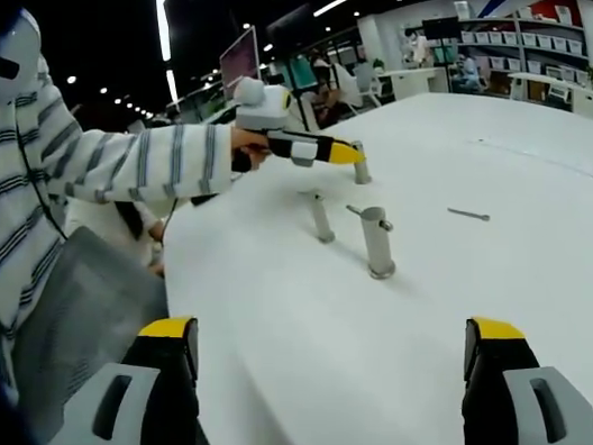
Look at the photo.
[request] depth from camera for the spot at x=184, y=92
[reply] 439.0 centimetres
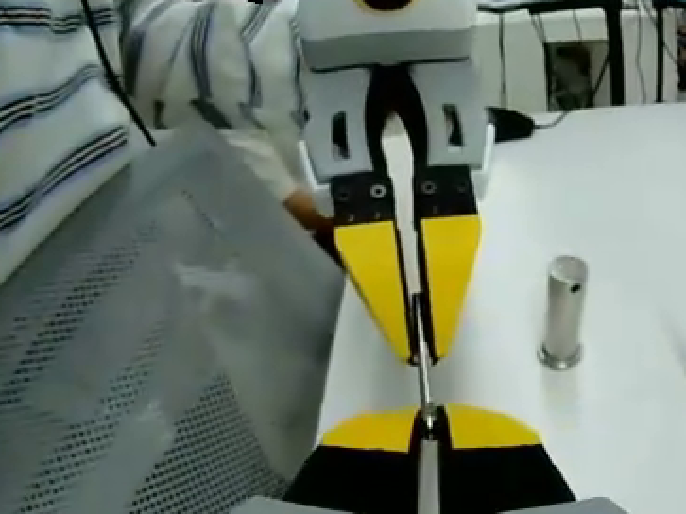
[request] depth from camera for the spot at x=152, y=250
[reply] 21.6 centimetres
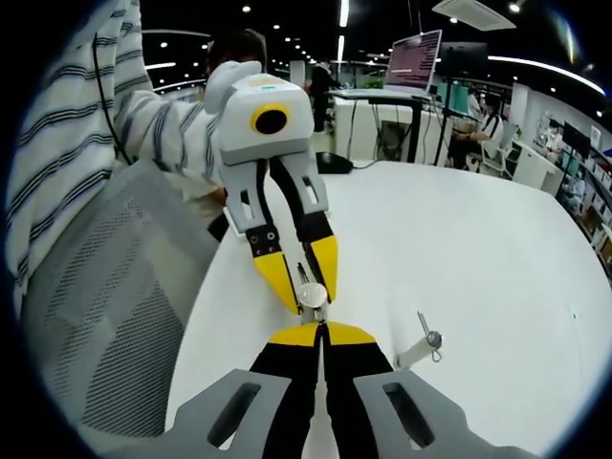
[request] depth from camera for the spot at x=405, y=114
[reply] 144.3 centimetres
